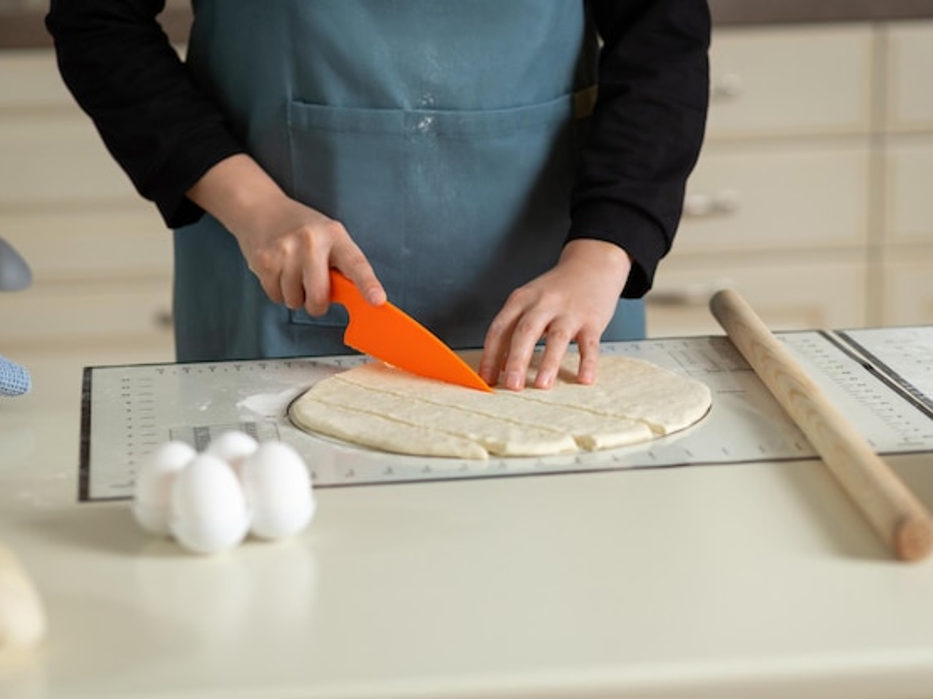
Comparing how far the cabinet drawer @ (762, 292) and the white egg @ (208, 507) are from the camera, the farther is the cabinet drawer.
The wooden rolling pin appears at a camera distance of 1.69 m.
Comparing how far the rolled out dough and the apron pocket are from the camera, the farther is the apron pocket.
The white egg @ (208, 507) and the cabinet drawer @ (762, 292) are 1.97 m apart.
